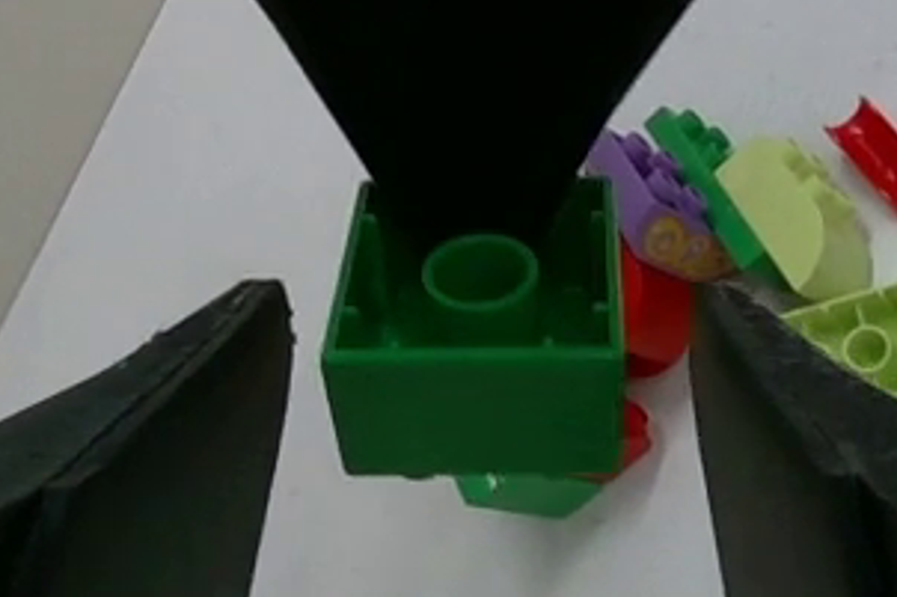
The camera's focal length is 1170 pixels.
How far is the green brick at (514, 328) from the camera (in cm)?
12.1
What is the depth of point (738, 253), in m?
0.334
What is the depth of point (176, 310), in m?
0.489
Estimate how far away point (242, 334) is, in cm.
13.0
